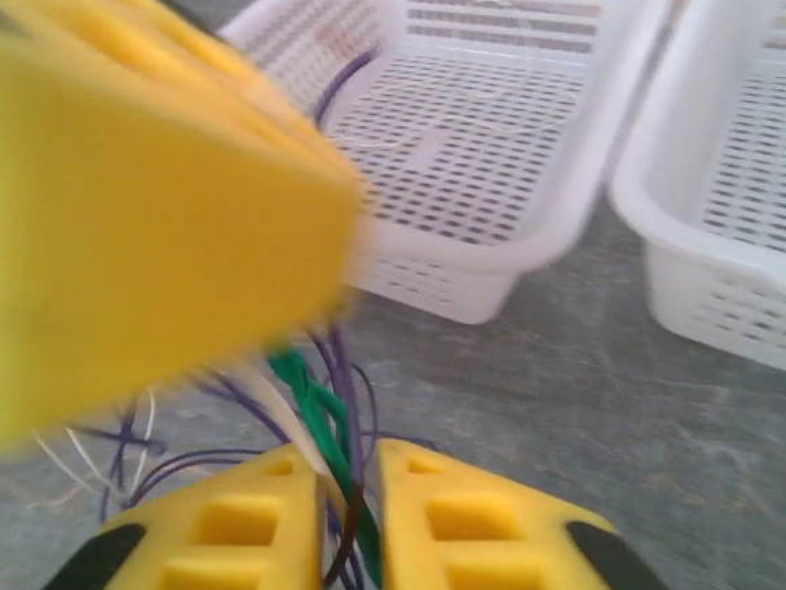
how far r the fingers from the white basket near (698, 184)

Estimated at 336 mm.

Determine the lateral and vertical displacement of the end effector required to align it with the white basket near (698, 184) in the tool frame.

You'd move 217 mm right and 29 mm down.

